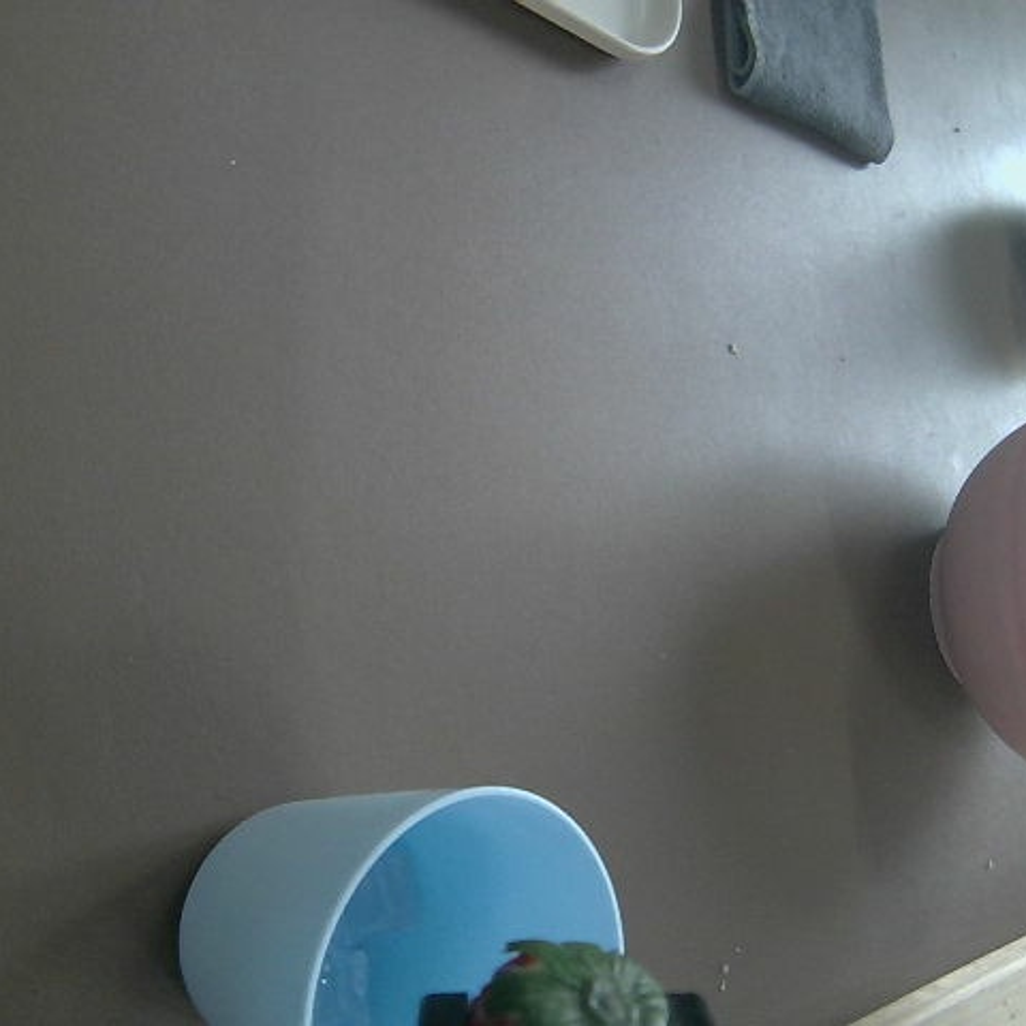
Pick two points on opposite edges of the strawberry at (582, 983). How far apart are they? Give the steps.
Physical size ≈ 2.4 cm
Edges: (488, 983), (659, 983)
Apparent size = 659 - 488 = 171 px
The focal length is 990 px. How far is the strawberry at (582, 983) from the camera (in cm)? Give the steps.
Distance = focal length · physical size / apparent size = 990 · 2.4 / 171 = 13.9 cm
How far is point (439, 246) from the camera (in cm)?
31.7
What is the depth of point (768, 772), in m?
0.385
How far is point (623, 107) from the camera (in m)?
0.385
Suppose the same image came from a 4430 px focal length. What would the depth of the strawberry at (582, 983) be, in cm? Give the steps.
Distance = focal length · physical size / apparent size = 4430 · 2.4 / 171 = 62.2 cm
